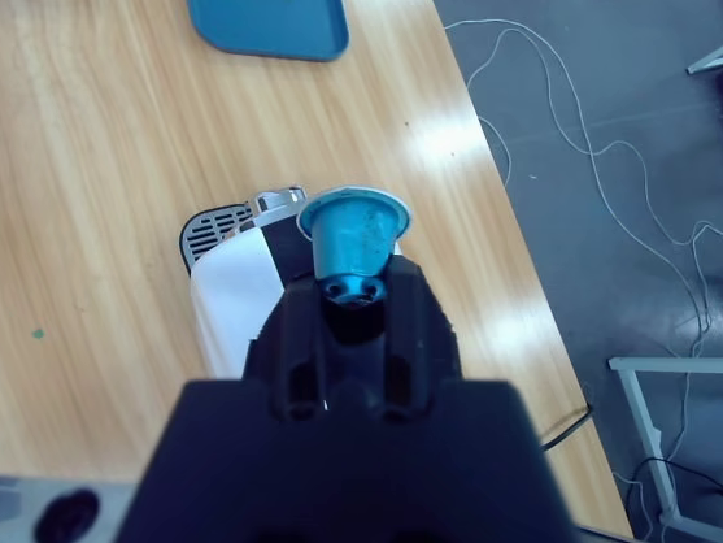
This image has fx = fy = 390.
**Question:** Guess how far the machine at (239, 309) is from the lens. A rough figure will do.
**Answer:** about 16 cm

**Question:** Compare the spot at (243, 281) with the spot at (477, 343): which one is closer to the camera?
**Answer:** the spot at (243, 281)

**Question:** how far the spot at (477, 343) from the machine at (239, 309)
A rough figure will do.
**Answer:** about 35 cm

**Question:** How much distance separates the camera from the spot at (540, 321)? A rough figure will do.
**Answer:** about 50 cm

**Question:** Quick check: how far is the spot at (619, 27) from the spot at (349, 117)? A rough figure will do.
**Answer:** about 263 cm

**Question:** Tell me how far into the scene the spot at (349, 117) sits, measured from the camera. A rough figure will do.
**Answer:** about 44 cm

**Question:** What's the straight distance from the spot at (540, 321) over to the spot at (243, 281)? A rough figure will do.
**Answer:** about 45 cm

**Question:** Which is farther out, the spot at (519, 125) or the spot at (619, 27)?
**Answer:** the spot at (619, 27)

